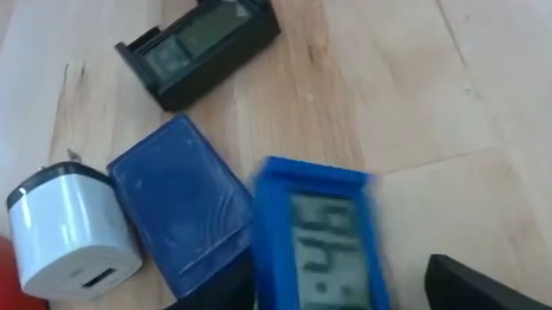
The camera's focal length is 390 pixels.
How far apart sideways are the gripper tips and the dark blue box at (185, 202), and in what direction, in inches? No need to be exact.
left 2 in

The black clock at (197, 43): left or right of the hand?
left

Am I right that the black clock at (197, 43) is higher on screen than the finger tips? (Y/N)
Y

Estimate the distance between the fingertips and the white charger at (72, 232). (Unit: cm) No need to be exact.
8 cm

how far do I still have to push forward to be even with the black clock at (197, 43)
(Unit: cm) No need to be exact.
7 cm

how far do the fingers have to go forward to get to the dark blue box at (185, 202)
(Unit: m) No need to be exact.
0.02 m

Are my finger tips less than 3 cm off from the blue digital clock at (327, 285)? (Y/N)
Y

